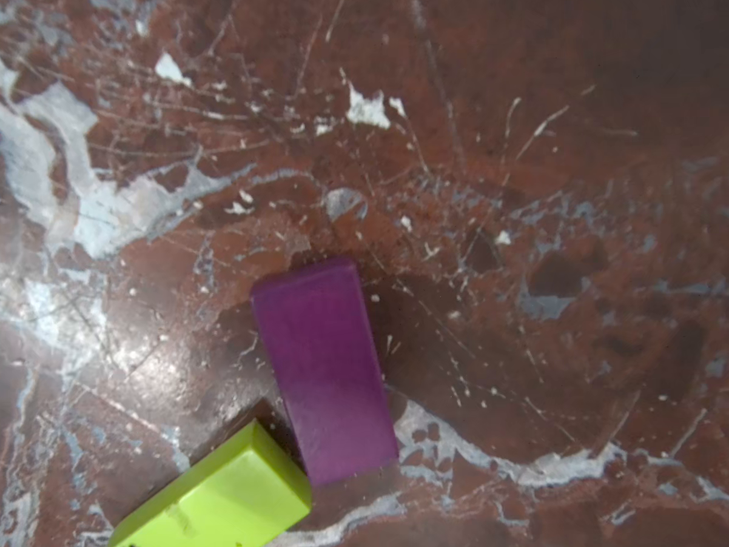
the purple block long side: 6.0 cm
the purple block real width: 2.8 cm
the purple block camera depth: 10.8 cm
